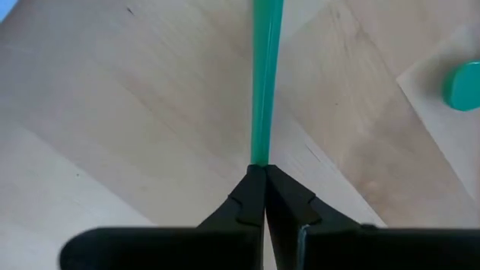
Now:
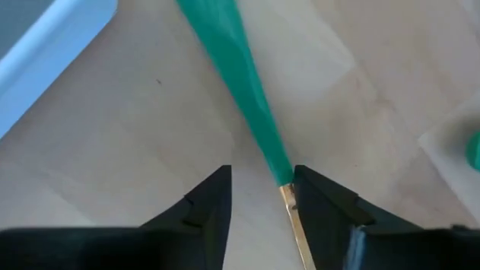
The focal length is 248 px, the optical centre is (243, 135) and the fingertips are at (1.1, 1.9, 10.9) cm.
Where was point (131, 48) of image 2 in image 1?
out of view
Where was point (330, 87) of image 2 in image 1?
[309, 20]
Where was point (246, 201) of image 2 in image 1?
[220, 140]
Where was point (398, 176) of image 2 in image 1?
[376, 115]
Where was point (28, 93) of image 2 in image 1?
out of view
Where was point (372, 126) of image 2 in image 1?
[351, 63]
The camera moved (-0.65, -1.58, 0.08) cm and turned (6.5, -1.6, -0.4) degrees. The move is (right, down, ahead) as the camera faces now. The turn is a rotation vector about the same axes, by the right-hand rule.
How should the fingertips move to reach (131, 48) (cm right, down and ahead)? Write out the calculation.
Same point in image 1: out of view, so can't triangulate
Depth ~ 10.2 cm
Right of the camera = (x - centre x) * depth / focal length = (131 - 243) * 10.2 / 248 = -4.6 cm
Down from the camera = (y - centre y) * depth / focal length = (48 - 135) * 10.2 / 248 = -3.6 cm
Offset = (right, down, depth) - fingertips = (-4.6, -3.6, 10.2) - (1.1, 1.9, 10.9) = (-5.7, -5.5, -0.7) cm
If I closed now, would that point be between the fingertips? no
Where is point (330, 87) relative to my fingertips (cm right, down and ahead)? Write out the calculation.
Same point in image 1: (309, 20)
Lens distortion: small
Corrected for the turn = (309, 20) rotated by (-6.5, 1.6, 0.4) degrees = (314, 52)
Parallax in y = 52 - 87 = -35 px
Pixels from centre = 52 - 135 = -83 px
Depth = (focal length * move down - pixels from centre * move ahead) / parallax = (248 * (-1.58) - (-83) * 0.08) / (-35) = (-391.84 - (-6.64)) / (-35) = -385.2 / (-35) = 11.0 cm
Right of the camera = (x - centre x) * depth / focal length = (330 - 243) * 11.0 / 248 = 3.9 cm
Down from the camera = (y - centre y) * depth / focal length = (87 - 135) * 11.0 / 248 = -2.1 cm
Offset = (right, down, depth) - fingertips = (3.9, -2.1, 11.0) - (1.1, 1.9, 10.9) = (2.8, -4.0, 0.1) cm
If I closed now, would that point be between the fingertips? no
